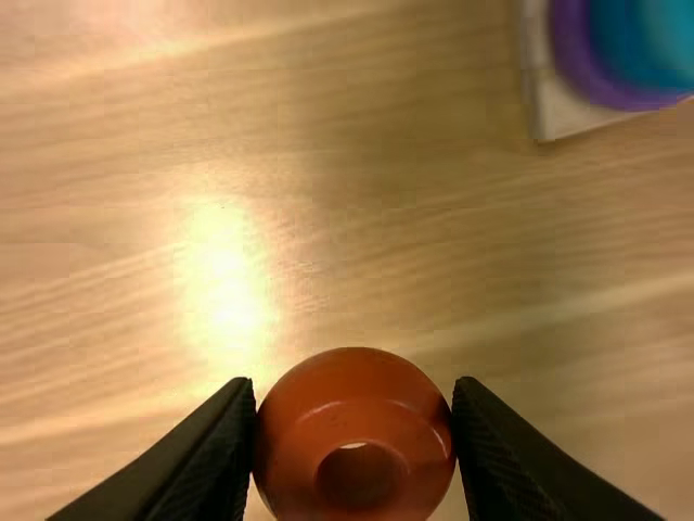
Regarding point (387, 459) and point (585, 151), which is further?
point (585, 151)

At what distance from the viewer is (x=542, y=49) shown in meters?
0.17

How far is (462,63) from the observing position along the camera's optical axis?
190 mm

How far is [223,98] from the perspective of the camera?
18.6cm

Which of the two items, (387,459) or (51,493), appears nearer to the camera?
(387,459)

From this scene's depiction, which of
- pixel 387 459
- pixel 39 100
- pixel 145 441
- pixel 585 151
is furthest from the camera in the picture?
pixel 145 441

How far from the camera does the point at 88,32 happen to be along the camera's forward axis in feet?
0.57

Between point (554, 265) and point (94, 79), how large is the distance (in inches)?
9.25

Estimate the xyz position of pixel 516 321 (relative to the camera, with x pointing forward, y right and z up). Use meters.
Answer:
(0.231, 0.090, -0.034)

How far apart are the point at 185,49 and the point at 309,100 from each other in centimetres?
5.6

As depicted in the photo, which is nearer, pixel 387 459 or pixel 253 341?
pixel 387 459

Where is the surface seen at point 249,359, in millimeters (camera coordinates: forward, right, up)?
(223, -53, -53)

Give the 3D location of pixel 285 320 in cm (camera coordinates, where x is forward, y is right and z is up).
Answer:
(21.9, -3.3, -3.2)

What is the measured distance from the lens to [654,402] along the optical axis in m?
0.26

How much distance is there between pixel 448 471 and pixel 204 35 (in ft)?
0.61

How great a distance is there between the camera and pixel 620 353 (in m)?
0.24

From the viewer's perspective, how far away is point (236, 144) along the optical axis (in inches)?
7.55

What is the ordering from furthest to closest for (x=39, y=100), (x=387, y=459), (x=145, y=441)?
(x=145, y=441)
(x=39, y=100)
(x=387, y=459)

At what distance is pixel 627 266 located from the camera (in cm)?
22.7

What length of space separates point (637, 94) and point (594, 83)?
0.01m

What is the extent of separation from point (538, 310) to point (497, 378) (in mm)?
45

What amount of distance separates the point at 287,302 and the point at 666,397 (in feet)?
0.77

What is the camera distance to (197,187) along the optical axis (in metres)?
0.20
